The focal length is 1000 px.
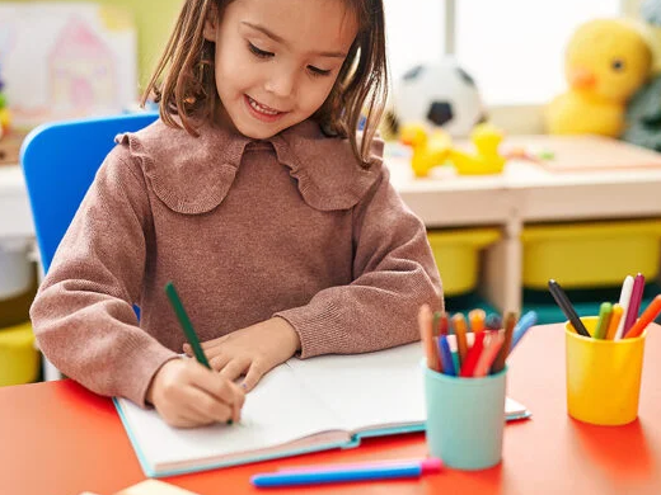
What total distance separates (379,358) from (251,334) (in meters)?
0.12

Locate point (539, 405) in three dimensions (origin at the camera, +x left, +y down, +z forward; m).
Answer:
(-0.17, 0.13, 0.82)

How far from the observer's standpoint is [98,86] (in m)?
2.17

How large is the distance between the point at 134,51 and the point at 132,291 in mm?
1278

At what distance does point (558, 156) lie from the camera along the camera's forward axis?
2.15 meters

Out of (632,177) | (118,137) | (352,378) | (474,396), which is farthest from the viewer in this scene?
(632,177)

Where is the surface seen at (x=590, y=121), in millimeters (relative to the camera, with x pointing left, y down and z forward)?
(-619, -302, 2405)

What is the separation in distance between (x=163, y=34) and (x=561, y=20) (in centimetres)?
102

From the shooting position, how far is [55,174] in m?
1.14

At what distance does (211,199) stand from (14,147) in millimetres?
1053

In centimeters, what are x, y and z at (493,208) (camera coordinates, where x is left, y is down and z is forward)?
(-32, -8, 196)

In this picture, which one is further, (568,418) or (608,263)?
(608,263)

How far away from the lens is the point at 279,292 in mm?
1053

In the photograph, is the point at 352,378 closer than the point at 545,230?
Yes

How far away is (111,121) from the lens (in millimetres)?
1194

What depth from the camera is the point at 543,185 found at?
1.95 meters

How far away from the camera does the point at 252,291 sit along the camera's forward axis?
105 centimetres

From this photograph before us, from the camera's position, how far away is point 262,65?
0.98m

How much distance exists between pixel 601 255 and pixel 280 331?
1.32 meters

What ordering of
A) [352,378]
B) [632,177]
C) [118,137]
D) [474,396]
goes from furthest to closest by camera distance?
[632,177]
[118,137]
[352,378]
[474,396]

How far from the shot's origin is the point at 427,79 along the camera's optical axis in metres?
2.28

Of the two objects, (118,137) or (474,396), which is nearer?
(474,396)

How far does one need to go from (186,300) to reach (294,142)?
0.68 ft
